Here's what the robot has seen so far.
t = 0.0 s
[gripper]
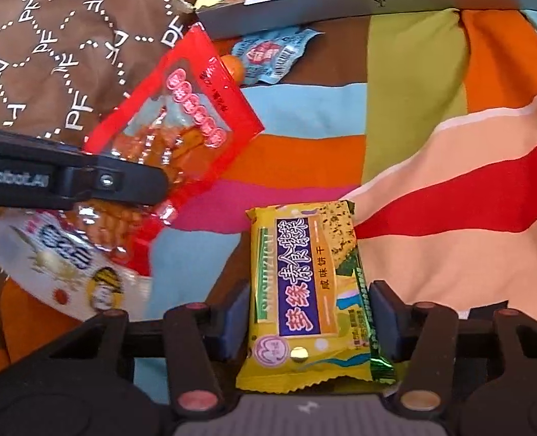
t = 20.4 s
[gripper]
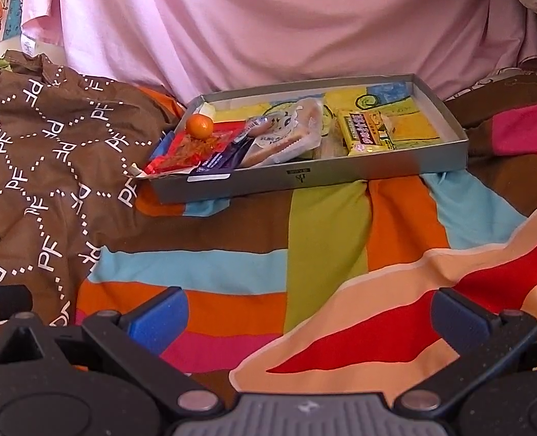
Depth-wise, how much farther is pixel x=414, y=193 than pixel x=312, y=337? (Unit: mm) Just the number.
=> 76
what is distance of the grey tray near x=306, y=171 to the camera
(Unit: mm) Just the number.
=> 382
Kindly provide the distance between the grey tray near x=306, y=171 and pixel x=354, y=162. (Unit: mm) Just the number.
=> 49
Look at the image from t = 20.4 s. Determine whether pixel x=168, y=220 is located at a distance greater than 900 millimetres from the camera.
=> no
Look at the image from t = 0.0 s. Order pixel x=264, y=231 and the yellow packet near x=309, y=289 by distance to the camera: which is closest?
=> yellow packet near x=309, y=289
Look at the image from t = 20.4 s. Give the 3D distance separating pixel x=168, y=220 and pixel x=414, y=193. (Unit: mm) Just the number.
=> 265
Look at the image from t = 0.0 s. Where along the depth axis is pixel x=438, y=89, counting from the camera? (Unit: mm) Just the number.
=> 230
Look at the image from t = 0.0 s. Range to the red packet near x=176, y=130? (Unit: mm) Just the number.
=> 189
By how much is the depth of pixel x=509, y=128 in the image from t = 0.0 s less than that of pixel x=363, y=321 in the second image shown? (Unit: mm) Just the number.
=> 73
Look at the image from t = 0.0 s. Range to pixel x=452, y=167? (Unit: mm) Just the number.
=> 202
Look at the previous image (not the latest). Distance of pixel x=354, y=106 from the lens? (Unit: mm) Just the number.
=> 250
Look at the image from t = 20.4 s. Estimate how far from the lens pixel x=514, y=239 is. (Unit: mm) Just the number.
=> 265
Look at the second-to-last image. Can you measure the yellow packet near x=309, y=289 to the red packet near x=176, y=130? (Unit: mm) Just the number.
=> 109
